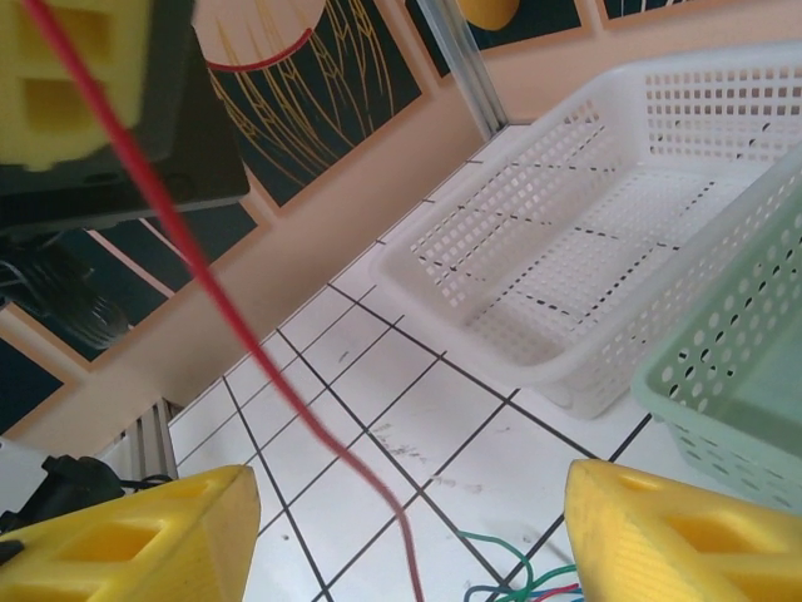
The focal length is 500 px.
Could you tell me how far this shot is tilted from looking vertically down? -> 59°
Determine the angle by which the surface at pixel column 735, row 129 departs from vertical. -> 11°
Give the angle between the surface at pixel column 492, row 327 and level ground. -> 2°
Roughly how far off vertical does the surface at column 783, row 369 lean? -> 87°
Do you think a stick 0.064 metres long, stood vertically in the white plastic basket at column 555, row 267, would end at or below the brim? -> yes
